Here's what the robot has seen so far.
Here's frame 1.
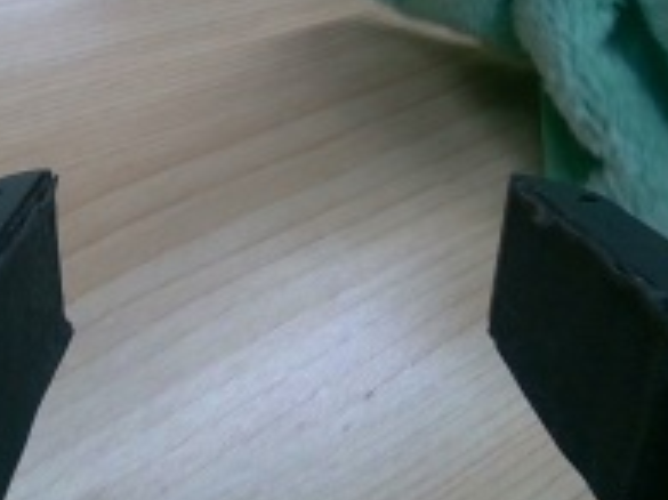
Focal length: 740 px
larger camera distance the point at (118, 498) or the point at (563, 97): the point at (563, 97)
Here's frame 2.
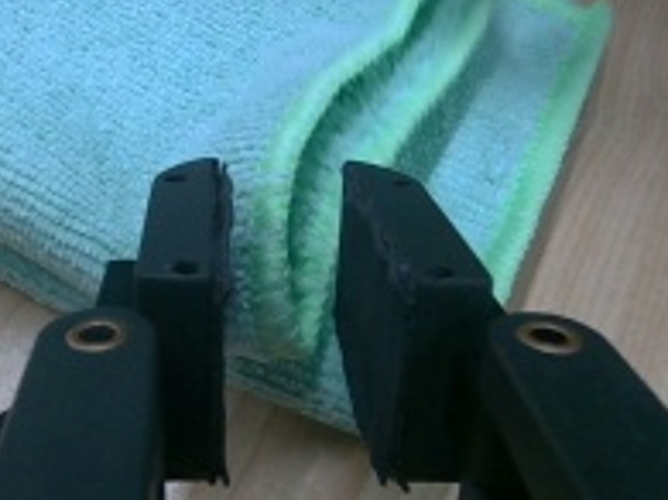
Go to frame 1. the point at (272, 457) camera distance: 15.1 cm
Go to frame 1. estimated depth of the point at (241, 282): 17.3 cm
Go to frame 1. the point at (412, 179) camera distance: 20.4 cm
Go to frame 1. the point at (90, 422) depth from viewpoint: 14.6 cm
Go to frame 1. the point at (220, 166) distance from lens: 19.2 cm
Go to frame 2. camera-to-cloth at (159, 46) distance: 13.2 cm
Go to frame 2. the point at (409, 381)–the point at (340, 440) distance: 4.5 cm
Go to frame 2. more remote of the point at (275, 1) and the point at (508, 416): the point at (275, 1)
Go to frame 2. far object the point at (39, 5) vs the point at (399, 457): the point at (39, 5)
